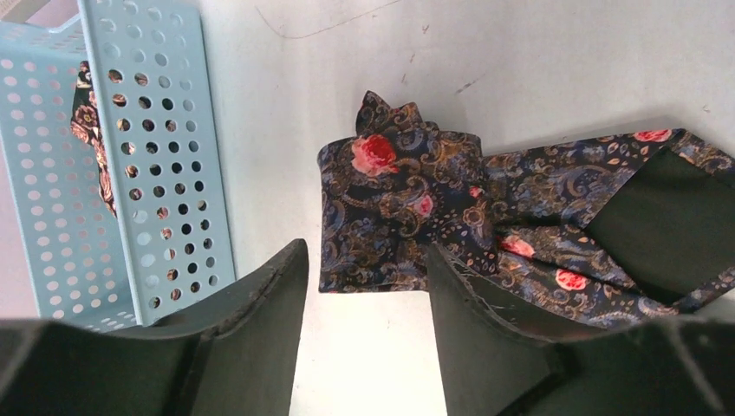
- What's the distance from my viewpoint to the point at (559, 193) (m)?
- 0.16m.
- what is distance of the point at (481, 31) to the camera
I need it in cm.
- 18cm.
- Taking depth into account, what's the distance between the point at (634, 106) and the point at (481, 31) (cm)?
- 7cm.
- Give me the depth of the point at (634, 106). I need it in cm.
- 15cm.
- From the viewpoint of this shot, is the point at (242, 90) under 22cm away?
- No.
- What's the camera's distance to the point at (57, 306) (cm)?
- 36cm.
